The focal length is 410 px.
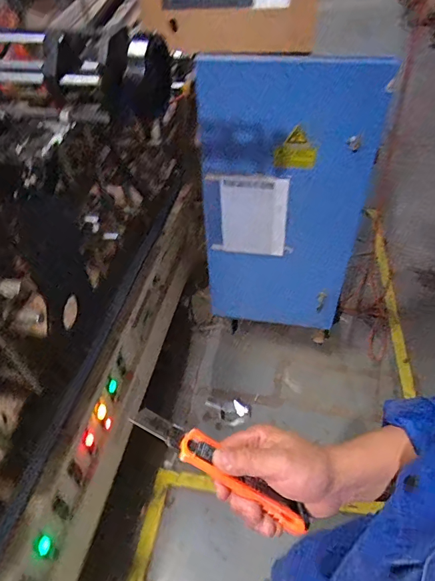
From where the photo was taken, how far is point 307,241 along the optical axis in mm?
1400

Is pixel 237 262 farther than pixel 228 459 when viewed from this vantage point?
Yes

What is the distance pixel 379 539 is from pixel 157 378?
132.6 centimetres

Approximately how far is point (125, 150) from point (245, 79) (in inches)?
17.44

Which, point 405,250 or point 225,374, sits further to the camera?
point 405,250

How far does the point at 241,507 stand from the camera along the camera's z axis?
14.83 inches

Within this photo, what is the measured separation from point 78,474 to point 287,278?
0.938 m

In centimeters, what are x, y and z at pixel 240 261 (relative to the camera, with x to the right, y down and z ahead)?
(8.4, -10.6, 150.3)

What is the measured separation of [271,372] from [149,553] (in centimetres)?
79.0

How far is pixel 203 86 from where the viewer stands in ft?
3.681

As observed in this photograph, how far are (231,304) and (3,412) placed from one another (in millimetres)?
917

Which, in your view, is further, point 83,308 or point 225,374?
point 225,374

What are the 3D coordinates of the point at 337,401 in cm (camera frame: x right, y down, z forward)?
(49.2, 45.3, 169.5)

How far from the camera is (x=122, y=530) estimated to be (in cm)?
134.4

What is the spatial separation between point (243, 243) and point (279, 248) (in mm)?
126

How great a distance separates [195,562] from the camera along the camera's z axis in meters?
1.336

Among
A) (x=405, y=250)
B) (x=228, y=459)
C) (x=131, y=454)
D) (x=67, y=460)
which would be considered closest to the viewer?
(x=228, y=459)

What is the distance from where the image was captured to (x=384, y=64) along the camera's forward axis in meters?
0.940

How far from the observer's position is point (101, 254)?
118.1cm

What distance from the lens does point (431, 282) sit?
2004mm

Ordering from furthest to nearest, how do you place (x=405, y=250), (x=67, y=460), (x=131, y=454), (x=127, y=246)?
(x=405, y=250) → (x=131, y=454) → (x=127, y=246) → (x=67, y=460)

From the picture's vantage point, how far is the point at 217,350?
5.902ft

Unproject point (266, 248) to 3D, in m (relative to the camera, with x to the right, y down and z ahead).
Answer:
(0.171, -0.148, 1.443)
